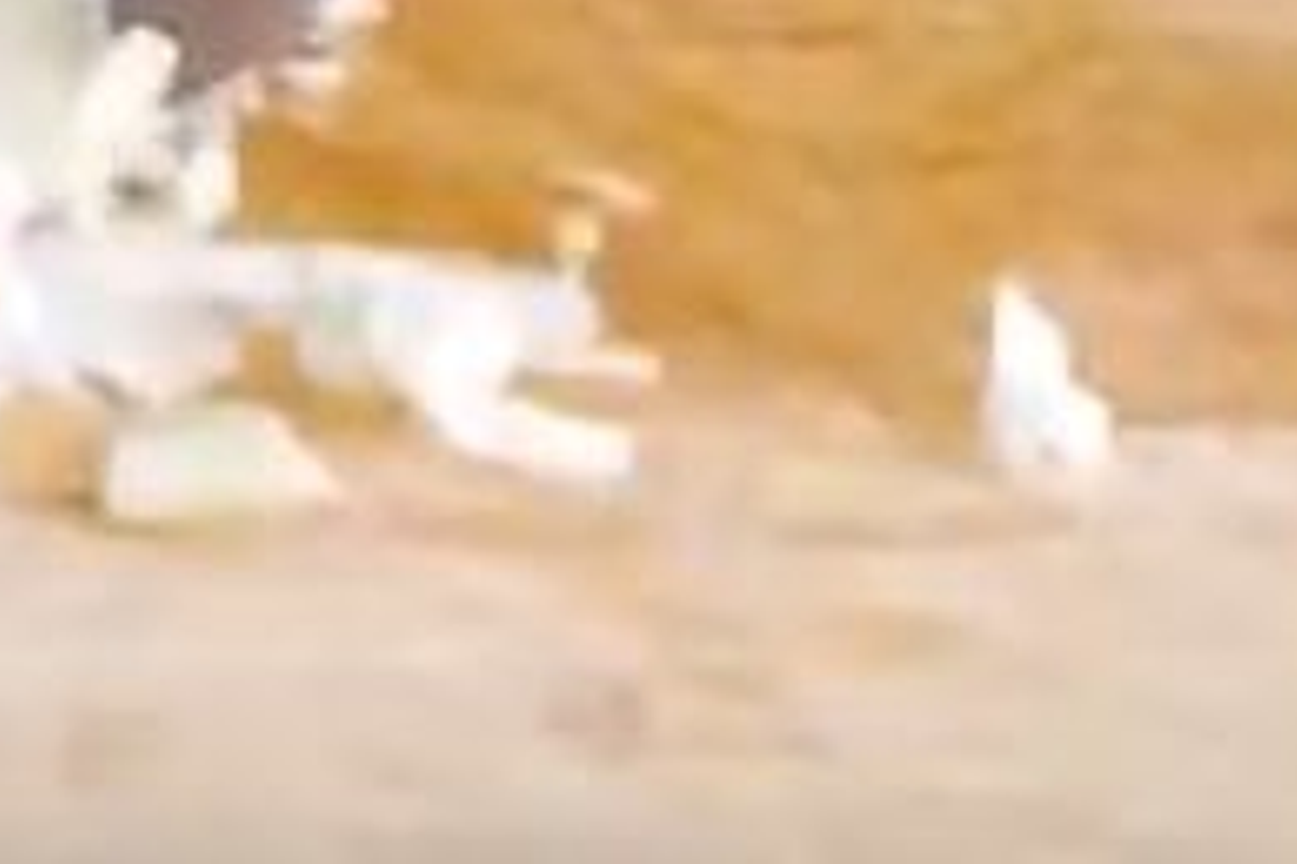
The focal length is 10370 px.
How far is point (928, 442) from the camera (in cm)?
80.3
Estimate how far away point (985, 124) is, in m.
0.85
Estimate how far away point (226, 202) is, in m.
0.83
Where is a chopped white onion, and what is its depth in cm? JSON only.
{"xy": [210, 468], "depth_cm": 79.0}
